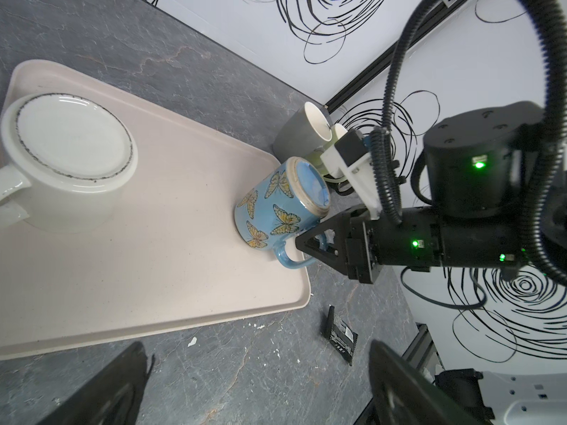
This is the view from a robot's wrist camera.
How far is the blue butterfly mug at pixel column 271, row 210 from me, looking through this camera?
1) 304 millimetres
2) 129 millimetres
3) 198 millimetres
1) 304 millimetres
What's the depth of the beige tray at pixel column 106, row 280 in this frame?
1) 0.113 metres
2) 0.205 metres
2) 0.205 metres
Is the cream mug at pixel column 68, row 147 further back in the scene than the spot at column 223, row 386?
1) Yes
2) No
2) No
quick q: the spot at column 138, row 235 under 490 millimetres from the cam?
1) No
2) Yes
2) Yes
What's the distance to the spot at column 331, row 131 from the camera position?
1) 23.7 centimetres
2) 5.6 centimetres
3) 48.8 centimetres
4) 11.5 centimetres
3) 48.8 centimetres
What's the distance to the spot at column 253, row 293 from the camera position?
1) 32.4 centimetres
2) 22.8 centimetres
1) 32.4 centimetres
